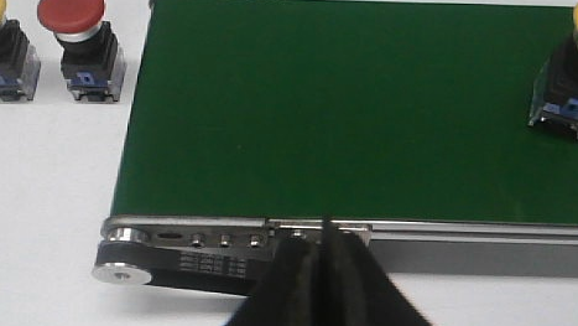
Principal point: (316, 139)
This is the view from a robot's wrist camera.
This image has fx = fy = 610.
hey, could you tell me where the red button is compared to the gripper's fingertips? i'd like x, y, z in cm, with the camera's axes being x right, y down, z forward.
-14.3, -10.9, 24.3
